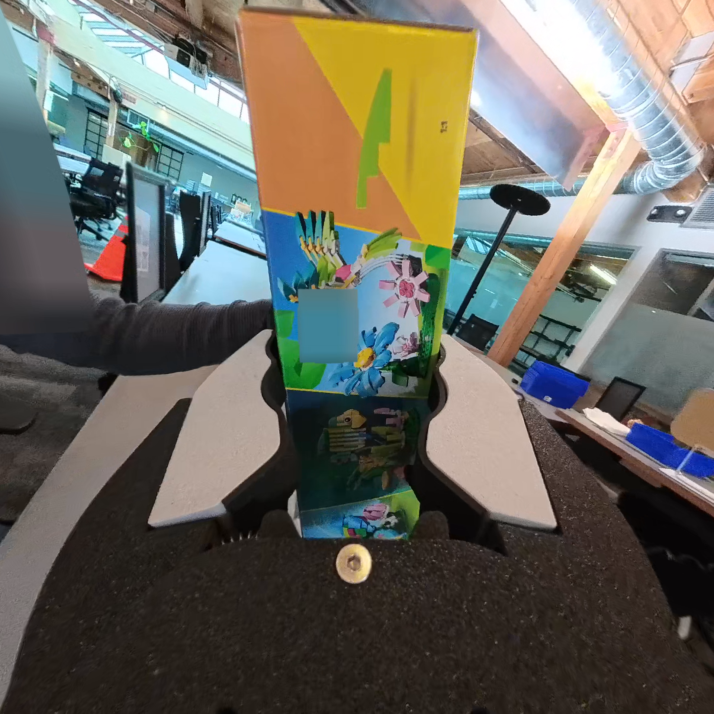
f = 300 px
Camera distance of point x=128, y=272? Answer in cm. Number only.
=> 64.5
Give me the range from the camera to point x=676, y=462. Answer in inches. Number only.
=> 52.9
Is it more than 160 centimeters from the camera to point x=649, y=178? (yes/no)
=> Yes
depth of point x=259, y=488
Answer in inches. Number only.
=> 2.6
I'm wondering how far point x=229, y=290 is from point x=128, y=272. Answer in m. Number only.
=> 0.838
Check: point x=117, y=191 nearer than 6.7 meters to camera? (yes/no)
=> Yes
